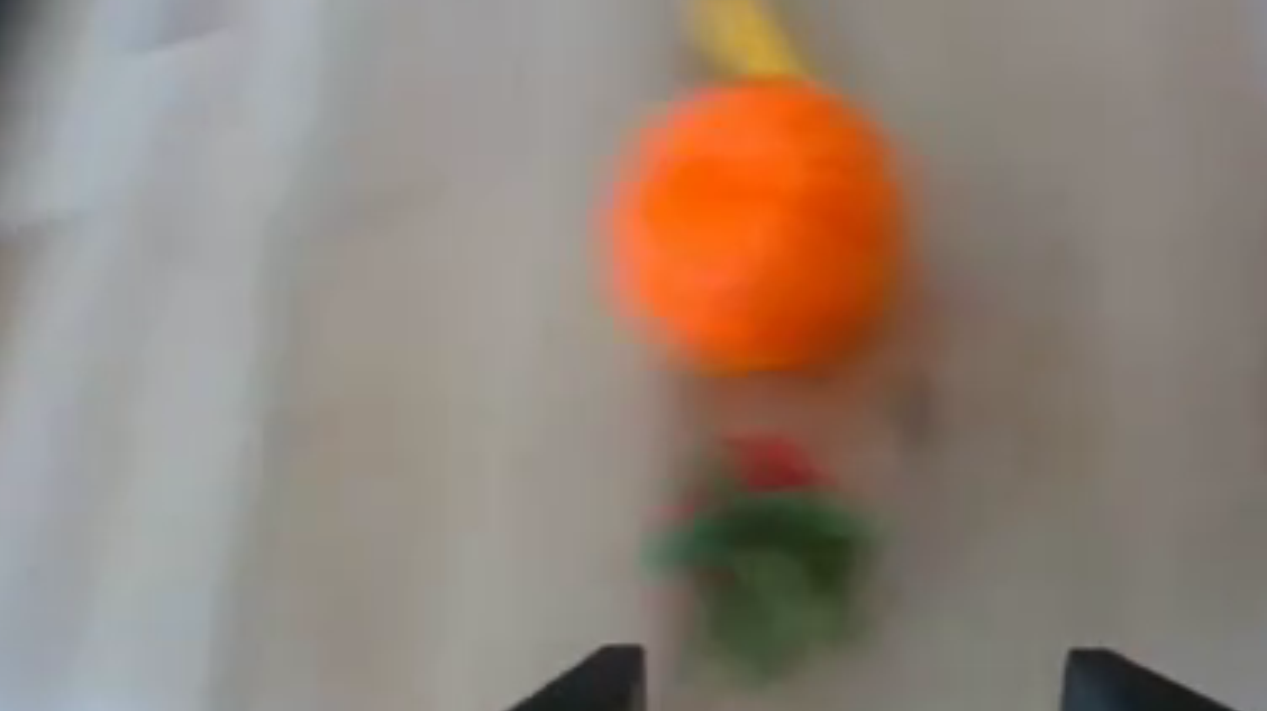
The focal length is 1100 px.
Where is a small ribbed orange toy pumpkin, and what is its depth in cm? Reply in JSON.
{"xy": [759, 217], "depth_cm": 18.4}
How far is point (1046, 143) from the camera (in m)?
0.21
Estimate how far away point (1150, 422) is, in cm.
18.8
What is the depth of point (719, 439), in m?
0.21
